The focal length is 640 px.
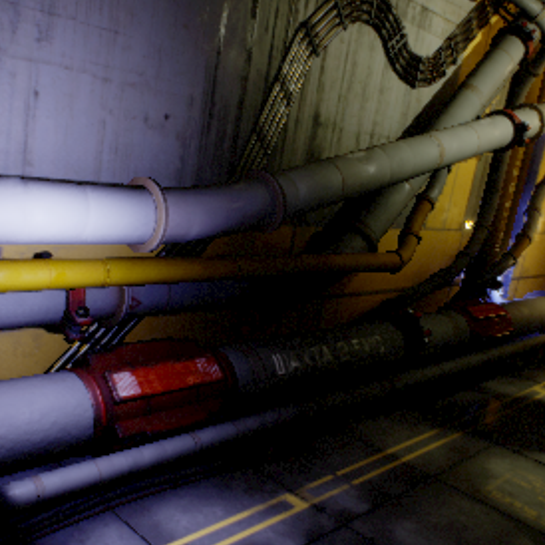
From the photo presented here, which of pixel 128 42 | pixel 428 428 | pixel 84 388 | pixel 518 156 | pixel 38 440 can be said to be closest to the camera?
pixel 38 440

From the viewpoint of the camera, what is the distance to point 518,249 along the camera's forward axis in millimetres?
12513

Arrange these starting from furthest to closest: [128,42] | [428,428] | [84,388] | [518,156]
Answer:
1. [518,156]
2. [428,428]
3. [128,42]
4. [84,388]

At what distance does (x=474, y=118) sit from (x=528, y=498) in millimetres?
5738

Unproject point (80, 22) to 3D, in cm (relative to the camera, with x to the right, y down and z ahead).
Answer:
(-168, -217, 568)

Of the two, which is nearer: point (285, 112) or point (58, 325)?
point (58, 325)

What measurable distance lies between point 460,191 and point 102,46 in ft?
24.6

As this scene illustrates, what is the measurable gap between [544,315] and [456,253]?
2400 mm

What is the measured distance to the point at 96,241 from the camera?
5.01 meters

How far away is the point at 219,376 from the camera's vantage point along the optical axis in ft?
20.4

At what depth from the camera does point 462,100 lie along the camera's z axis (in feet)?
31.3

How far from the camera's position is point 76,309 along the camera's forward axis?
5398 millimetres

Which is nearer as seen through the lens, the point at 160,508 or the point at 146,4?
the point at 160,508

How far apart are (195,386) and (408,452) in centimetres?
248

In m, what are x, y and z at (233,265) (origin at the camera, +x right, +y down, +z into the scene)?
(-0.38, -0.06, 6.26)

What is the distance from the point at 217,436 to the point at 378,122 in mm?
5368

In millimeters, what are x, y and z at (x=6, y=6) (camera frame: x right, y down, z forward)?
(-2131, -2119, 5205)

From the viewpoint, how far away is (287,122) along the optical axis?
25.8 feet

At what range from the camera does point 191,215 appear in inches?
218

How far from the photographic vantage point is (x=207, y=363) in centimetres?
624

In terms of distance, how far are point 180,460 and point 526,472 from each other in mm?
3808

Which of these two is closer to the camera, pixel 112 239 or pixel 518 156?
pixel 112 239

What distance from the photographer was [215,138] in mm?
7100
